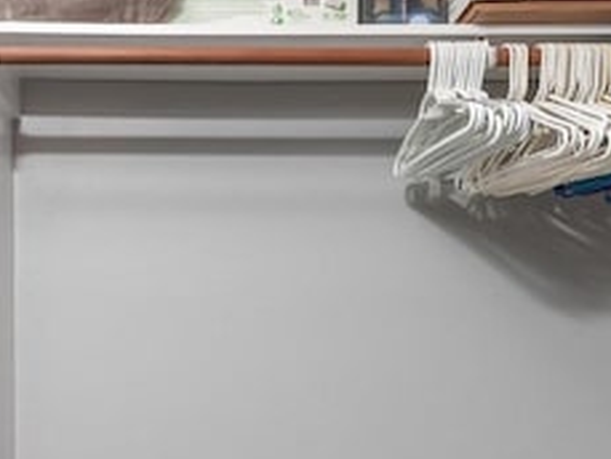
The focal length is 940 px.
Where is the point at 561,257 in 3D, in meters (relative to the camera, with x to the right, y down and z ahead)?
(0.58, 0.07, 2.34)

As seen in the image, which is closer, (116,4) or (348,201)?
(116,4)

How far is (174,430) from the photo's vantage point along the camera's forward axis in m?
2.15

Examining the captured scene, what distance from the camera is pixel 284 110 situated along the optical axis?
2.28m

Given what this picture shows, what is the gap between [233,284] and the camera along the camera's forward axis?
87.1 inches

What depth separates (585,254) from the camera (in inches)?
92.5

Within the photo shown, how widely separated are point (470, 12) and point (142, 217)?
817 mm

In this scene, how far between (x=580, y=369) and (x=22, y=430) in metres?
1.30

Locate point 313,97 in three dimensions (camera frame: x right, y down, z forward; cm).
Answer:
(1, -30, 229)

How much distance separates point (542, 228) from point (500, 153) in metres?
0.54

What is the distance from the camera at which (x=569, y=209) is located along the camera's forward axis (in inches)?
92.7

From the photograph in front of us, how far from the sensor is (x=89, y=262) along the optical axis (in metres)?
2.16

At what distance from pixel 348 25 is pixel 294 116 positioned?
1.37 feet

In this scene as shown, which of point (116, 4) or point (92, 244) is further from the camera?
point (92, 244)

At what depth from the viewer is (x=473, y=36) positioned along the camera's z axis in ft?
6.35

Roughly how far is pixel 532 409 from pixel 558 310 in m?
0.24

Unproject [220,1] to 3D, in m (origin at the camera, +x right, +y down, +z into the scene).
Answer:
(-0.17, -0.44, 1.91)

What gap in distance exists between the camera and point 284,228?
7.38 feet

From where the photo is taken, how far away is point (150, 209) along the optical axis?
2199mm

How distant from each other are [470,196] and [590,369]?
19.3 inches
